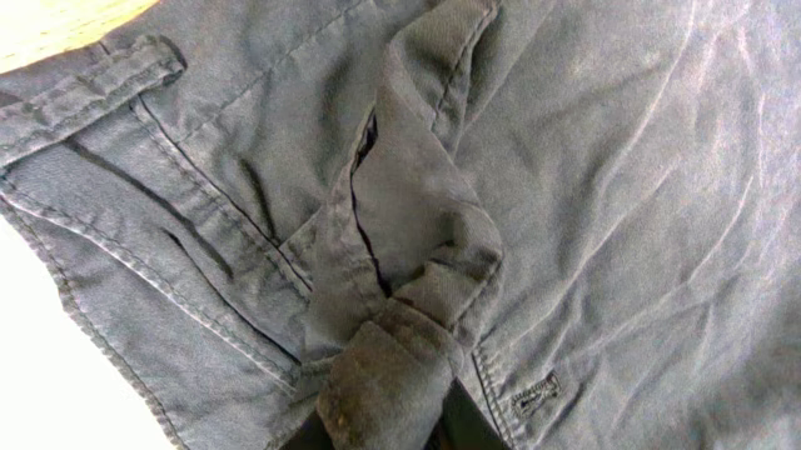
1. Is the fabric at pixel 359,201 less than 2.8cm away from the gripper tips or not? True or false?
false
